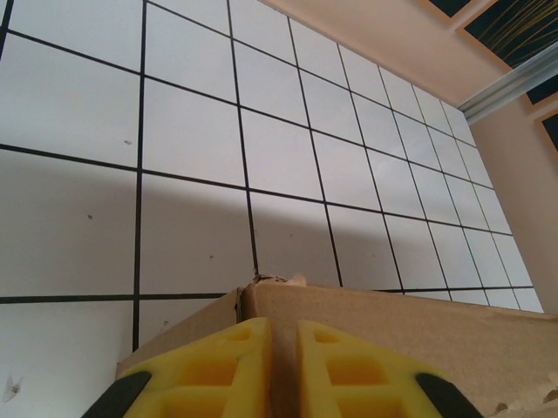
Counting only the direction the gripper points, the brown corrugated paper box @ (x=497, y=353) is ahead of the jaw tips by 5.8 centimetres.
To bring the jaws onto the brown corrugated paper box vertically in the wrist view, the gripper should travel 7.3 centimetres down.
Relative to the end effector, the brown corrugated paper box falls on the right.
